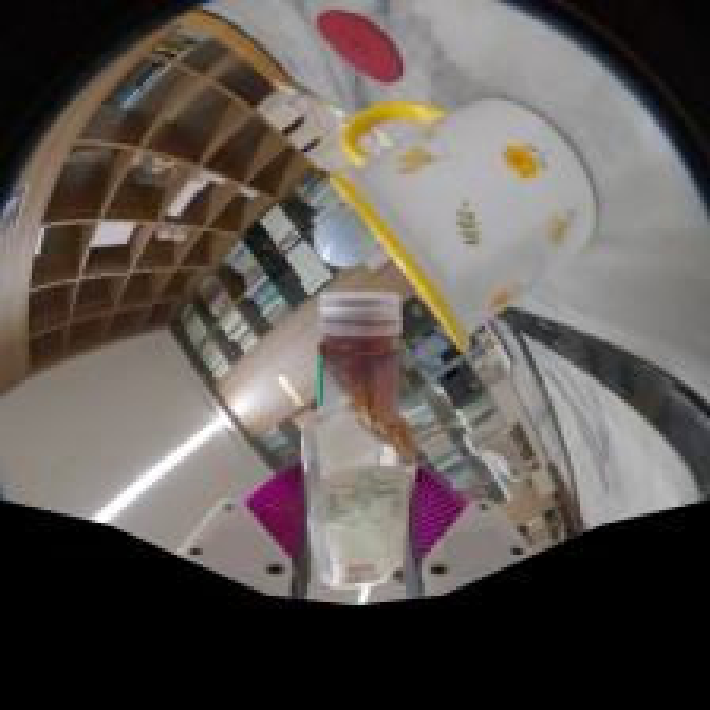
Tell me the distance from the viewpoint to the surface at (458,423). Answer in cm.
242 cm or so.
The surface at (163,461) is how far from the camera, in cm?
Its depth is about 201 cm.
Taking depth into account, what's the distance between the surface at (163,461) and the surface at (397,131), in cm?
I get 289 cm.
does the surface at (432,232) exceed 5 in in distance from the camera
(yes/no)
no
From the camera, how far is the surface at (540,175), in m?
Roughly 0.06 m.
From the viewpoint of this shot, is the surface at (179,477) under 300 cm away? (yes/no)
yes
